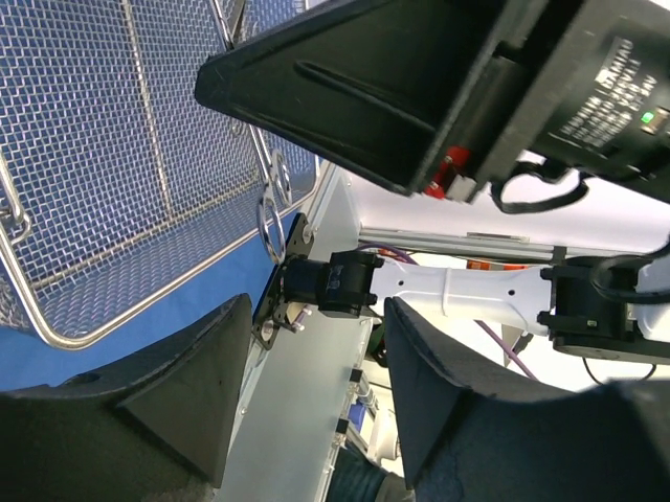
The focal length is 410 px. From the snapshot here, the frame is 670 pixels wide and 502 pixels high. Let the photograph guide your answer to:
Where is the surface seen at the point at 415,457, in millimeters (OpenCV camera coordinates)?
(19, 46, 94)

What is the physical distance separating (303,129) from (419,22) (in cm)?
4.8

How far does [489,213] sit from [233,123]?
1.757ft

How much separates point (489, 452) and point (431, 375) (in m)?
0.026

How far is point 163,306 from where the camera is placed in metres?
0.366

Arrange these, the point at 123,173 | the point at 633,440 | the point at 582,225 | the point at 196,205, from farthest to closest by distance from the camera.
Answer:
the point at 582,225, the point at 196,205, the point at 123,173, the point at 633,440

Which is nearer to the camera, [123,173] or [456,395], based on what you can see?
[456,395]

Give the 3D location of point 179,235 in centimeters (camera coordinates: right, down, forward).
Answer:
(-13.5, -1.8, 36.1)

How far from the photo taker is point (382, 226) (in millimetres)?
896

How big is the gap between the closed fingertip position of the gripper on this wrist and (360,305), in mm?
355

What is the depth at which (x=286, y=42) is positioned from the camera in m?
0.125

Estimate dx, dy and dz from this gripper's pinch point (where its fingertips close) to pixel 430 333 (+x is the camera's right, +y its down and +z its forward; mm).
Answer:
(30, 3, -45)

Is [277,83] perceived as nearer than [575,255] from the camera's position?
Yes

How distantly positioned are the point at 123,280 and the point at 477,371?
27.1cm

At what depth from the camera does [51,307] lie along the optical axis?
0.254m

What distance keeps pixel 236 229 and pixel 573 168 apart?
11.43 inches

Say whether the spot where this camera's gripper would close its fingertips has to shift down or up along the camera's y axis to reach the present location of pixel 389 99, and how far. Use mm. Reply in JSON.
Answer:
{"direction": "up", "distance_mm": 67}

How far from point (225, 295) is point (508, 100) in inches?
15.07

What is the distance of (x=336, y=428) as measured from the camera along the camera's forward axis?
0.905 m

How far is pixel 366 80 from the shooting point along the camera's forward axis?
0.130 m

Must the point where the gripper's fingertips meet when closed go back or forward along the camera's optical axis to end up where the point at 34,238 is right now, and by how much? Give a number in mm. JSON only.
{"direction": "forward", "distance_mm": 104}

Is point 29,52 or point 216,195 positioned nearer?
point 29,52

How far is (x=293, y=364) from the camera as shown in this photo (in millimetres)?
651

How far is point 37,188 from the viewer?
253 mm

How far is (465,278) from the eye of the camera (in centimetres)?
46.2

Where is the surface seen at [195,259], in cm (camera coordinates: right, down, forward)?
(-10.6, 0.3, 31.6)

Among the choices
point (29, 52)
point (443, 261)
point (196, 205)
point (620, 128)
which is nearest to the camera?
point (620, 128)
